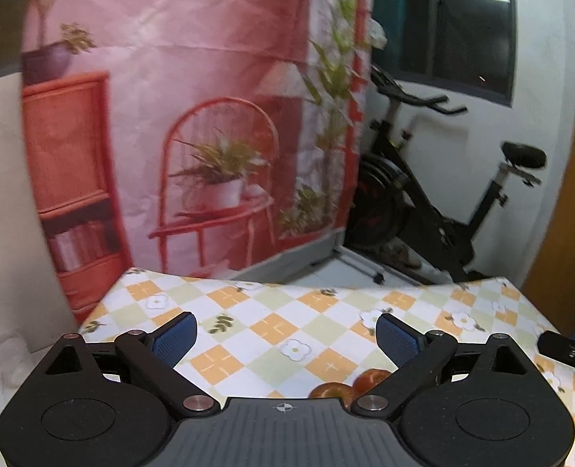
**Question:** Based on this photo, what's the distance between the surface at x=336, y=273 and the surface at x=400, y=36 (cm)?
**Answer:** It comes to 151.3 cm.

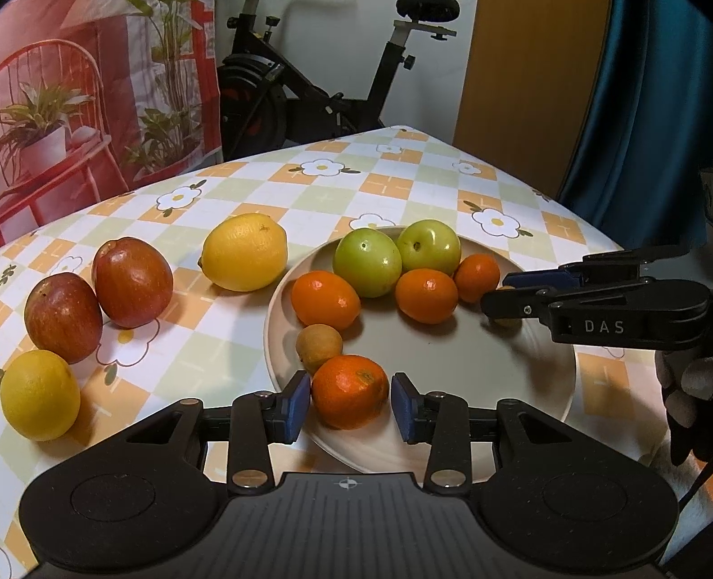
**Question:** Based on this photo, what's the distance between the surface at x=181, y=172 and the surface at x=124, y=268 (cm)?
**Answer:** It comes to 103.2 cm.

